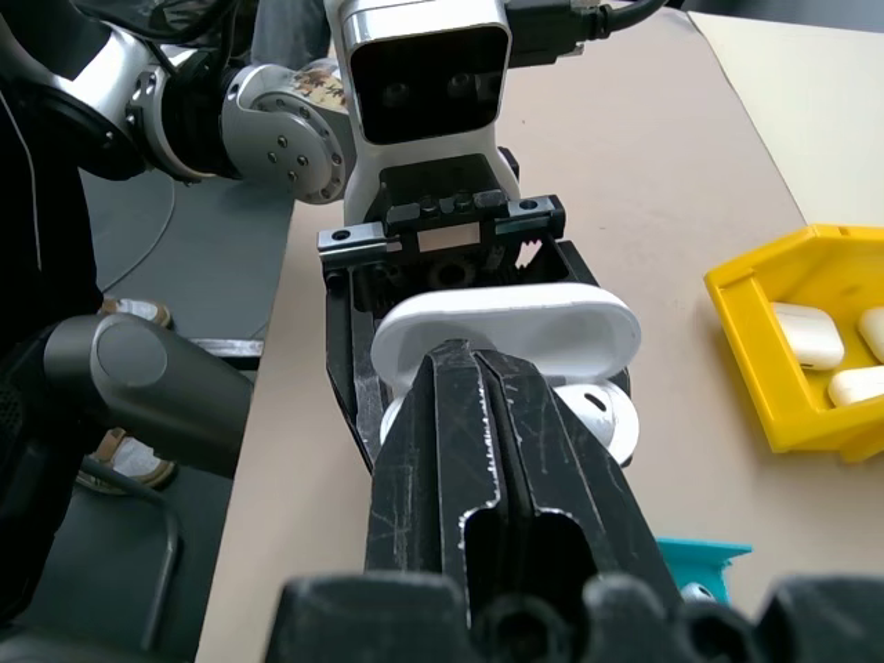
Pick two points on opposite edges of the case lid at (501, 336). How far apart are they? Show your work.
Actual size ~ 5.5 cm
Edge pixels: (372, 344), (640, 329)
Size in the image = sqrt((640 - 372)**2 + (344 - 329)**2) = 268 px
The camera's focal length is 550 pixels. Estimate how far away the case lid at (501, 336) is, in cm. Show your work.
Distance from the camera = focal length * actual size / size in the image = 550 * 5.5 / 268 = 11.3 cm
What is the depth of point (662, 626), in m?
0.05
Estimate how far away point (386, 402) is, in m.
0.14
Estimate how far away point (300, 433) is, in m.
0.28
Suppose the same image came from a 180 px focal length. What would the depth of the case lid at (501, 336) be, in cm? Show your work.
Distance from the camera = focal length * actual size / size in the image = 180 * 5.5 / 268 = 3.7 cm
